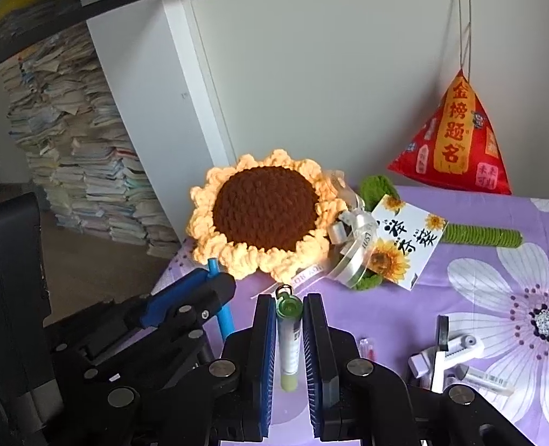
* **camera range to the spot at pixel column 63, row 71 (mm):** 802
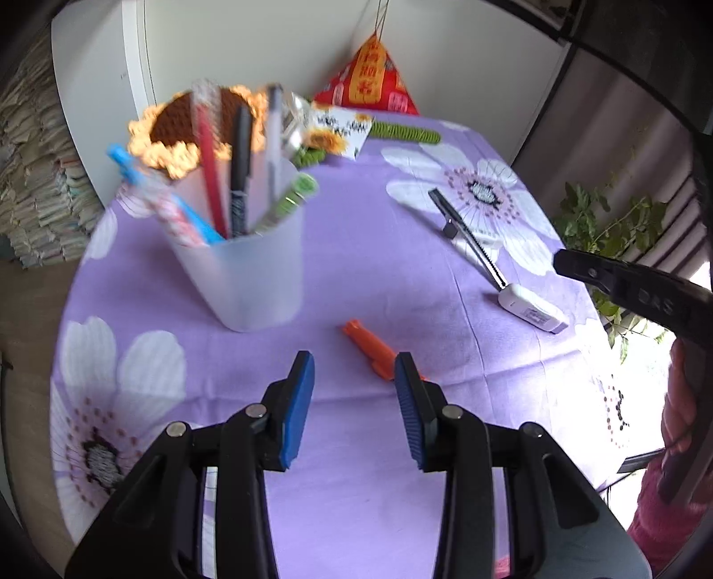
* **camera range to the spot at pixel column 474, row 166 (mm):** 346
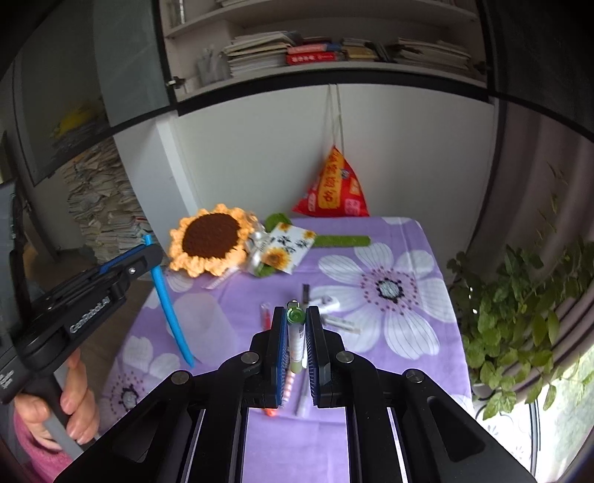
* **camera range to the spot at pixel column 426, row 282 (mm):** 354
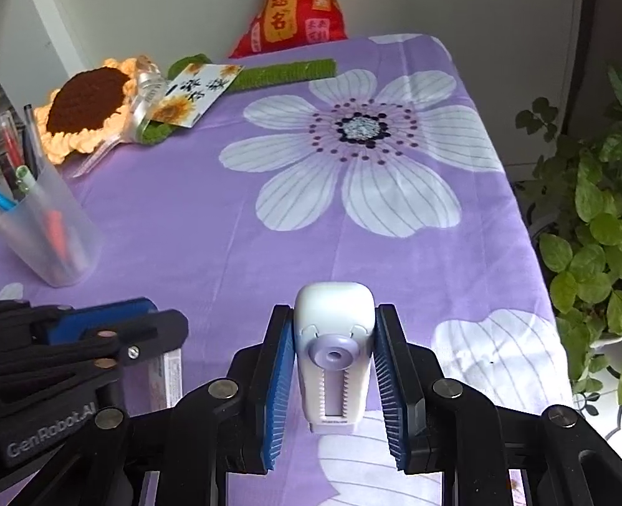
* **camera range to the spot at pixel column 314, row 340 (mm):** 111
